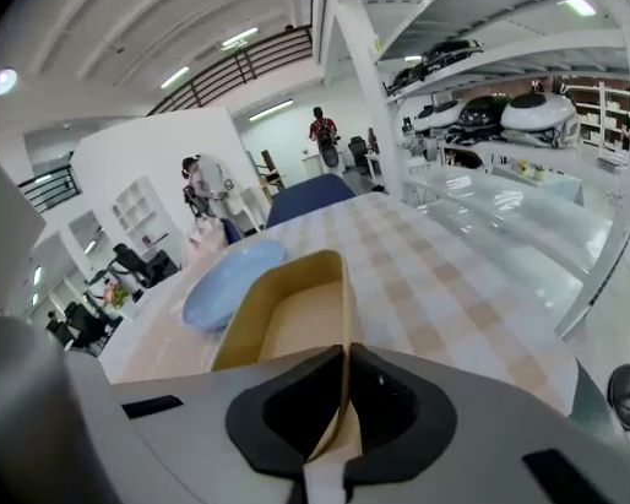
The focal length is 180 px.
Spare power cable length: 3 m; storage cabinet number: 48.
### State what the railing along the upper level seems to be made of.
The railing seems to be made of dark painted metal.

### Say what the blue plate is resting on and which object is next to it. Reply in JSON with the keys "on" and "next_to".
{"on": "table with a checked cloth", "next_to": "tan open-topped tray"}

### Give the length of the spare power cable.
3 m

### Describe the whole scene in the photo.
A gripper with black fingertips is at a table covered with a checked cloth, holding the edge of a tan, open-topped tray beside a blue plate. Behind the table is a bright, white workshop or office with chairs, shelves and a couple of people. Metal racks on the right hold bulky white and black objects, and a railing runs along an upper level.

### distance camera the spot near (289,313)
around 0.16 m

